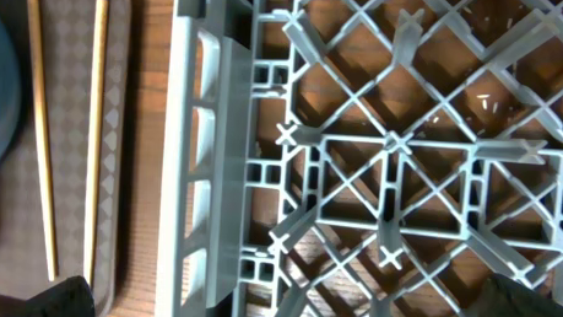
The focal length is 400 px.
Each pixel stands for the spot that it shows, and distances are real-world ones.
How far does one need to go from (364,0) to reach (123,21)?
0.181m

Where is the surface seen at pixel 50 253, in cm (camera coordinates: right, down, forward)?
(-19.3, 7.9, 32.7)

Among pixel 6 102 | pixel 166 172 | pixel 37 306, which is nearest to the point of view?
pixel 37 306

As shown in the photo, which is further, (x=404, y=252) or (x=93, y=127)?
(x=93, y=127)

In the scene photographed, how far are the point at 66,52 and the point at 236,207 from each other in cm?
19.4

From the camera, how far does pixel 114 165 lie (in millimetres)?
311

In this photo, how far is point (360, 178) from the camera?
262mm

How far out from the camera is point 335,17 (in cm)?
26.6

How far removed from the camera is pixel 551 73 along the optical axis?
0.238 metres

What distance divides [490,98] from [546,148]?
43 millimetres

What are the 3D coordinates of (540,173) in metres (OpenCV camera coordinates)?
(0.154, 0.009, 0.237)

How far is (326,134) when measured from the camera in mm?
263

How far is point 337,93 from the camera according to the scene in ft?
0.874

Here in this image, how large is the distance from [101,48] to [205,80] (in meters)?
0.137

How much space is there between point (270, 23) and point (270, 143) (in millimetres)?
82

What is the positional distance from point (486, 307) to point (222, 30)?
19.2cm

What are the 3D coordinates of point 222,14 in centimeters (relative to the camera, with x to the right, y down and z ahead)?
(-3.3, -8.1, 22.5)

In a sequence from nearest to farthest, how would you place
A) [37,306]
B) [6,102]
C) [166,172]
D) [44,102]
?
1. [37,306]
2. [166,172]
3. [6,102]
4. [44,102]

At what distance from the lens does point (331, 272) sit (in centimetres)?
26.6

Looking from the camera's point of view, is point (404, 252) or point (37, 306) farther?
point (404, 252)

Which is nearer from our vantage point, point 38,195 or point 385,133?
point 385,133

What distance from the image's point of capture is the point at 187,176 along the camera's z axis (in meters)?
0.200

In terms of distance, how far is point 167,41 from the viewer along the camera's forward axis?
303 millimetres
